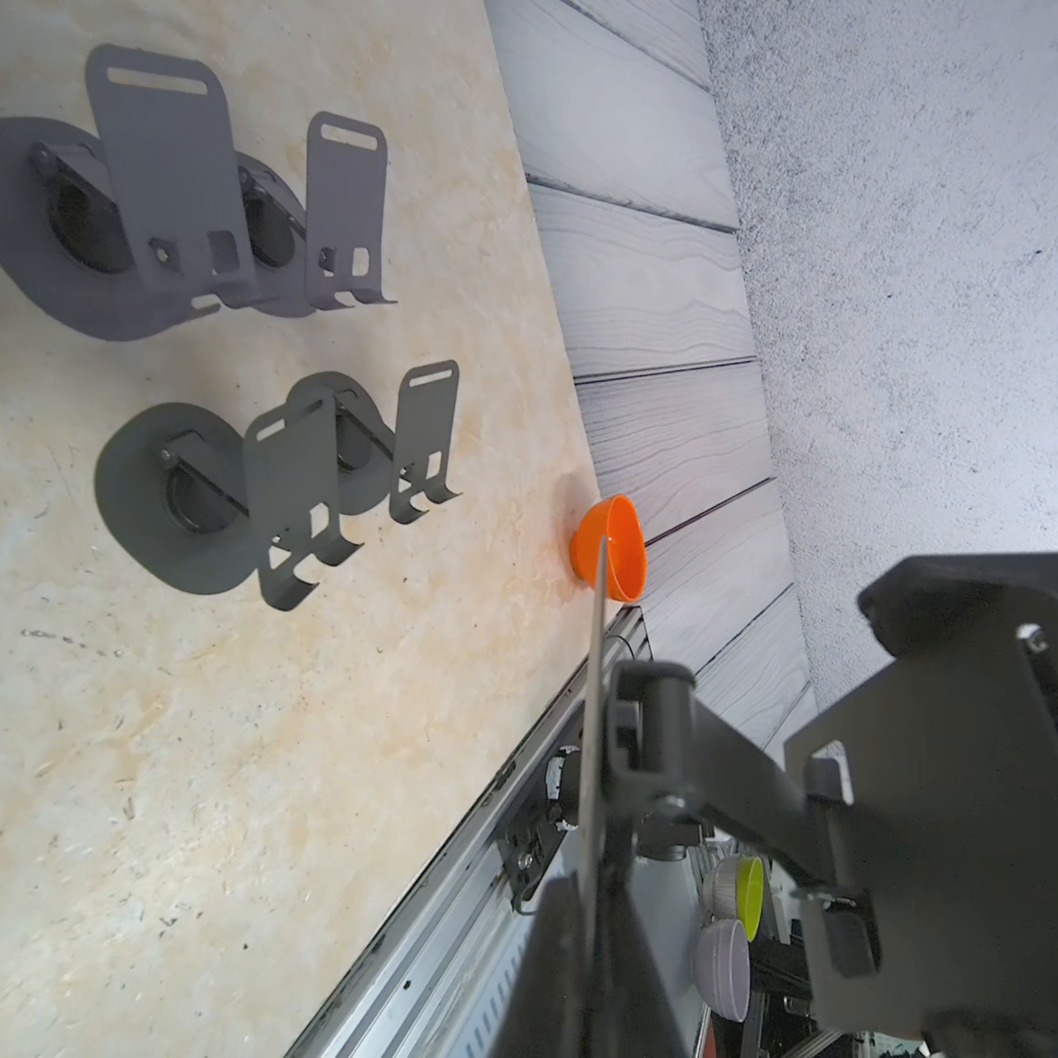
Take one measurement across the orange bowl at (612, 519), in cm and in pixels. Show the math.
Real size ≈ 8.0 cm
Edge pixels: (570, 548), (644, 548)
Size in the image = 644 - 570 = 74 px
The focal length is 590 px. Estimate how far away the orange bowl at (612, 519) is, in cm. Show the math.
Depth = focal length · real size / size in the image = 590 · 8.0 / 74 = 63.8 cm
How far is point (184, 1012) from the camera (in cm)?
25.2
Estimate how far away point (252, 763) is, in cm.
29.0
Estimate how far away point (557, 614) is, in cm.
59.1
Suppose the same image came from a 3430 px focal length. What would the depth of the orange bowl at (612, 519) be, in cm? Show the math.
Depth = focal length · real size / size in the image = 3430 · 8.0 / 74 = 370.8 cm
